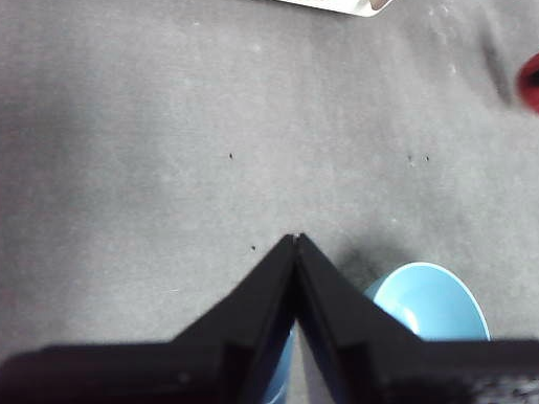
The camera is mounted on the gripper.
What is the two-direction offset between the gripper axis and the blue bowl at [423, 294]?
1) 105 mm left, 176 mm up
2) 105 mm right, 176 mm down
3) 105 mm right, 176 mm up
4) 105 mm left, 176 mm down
2
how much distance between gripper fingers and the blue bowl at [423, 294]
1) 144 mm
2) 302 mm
2
